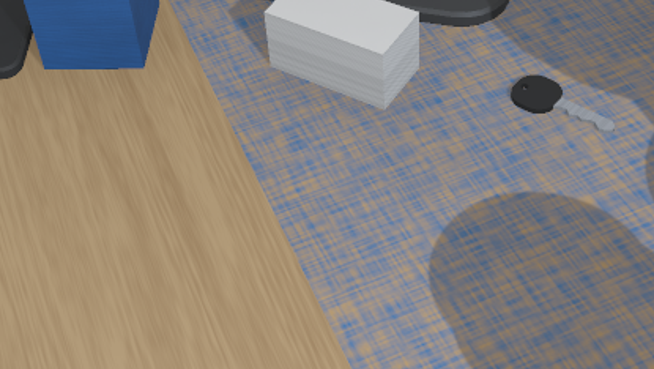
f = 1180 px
I want to know how far the key at pixel (550, 98) is from the camera. Use a full sentence.
The key at pixel (550, 98) has a depth from the camera of 58.6 cm.
camera to the block at pixel (342, 40) distance pls
Use a full sentence.
The block at pixel (342, 40) has a depth from the camera of 57.3 cm.
At what distance from the camera does the spot at pixel (8, 52) appear? Use a full sentence.
The distance from the camera to the spot at pixel (8, 52) comes out to 62.5 cm.
depth from camera for the spot at pixel (599, 235)
Use a full sentence.
The distance from the camera to the spot at pixel (599, 235) is 53.0 cm.
